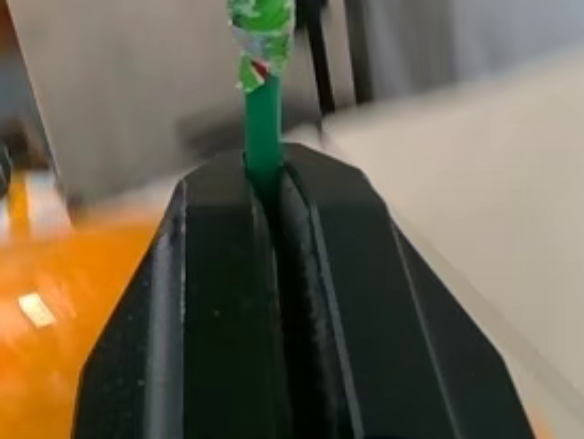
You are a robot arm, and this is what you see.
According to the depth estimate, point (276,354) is 6.5 centimetres from the camera.
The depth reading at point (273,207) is 8.8 centimetres.
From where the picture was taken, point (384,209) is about 8.0 centimetres away.
